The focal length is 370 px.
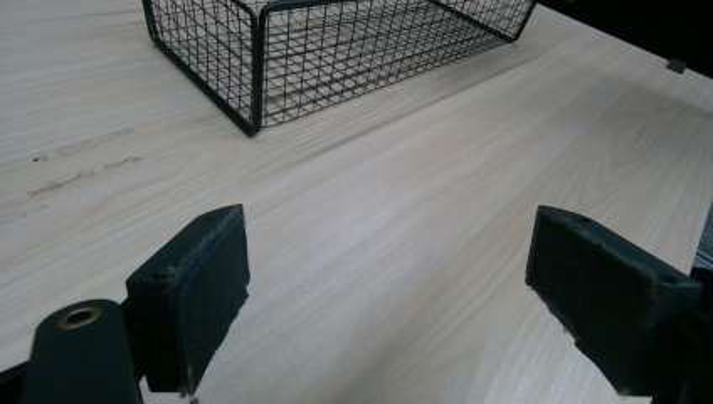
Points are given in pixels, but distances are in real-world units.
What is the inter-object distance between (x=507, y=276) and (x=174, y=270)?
181 mm

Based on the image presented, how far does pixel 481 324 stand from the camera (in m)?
0.179

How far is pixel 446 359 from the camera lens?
16.4 cm

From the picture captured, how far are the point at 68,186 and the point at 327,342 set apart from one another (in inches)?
6.19

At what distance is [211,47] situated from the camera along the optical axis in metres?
0.306

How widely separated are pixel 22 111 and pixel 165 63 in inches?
3.83

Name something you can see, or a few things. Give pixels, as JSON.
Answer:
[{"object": "wire basket", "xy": [254, 76]}]

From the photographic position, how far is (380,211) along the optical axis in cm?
21.7

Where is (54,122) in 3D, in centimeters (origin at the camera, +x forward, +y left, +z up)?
(21.8, 18.2, 4.8)

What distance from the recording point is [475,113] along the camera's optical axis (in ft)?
1.023

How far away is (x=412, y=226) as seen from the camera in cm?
21.4

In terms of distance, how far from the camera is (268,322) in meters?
0.161

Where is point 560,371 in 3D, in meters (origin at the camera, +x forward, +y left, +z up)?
(0.170, -0.096, -0.079)

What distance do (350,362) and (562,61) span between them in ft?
1.428

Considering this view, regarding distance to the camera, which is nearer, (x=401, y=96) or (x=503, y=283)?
(x=503, y=283)

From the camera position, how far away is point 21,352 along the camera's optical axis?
130 millimetres

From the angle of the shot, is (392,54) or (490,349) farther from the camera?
(392,54)

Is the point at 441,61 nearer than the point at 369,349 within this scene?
No
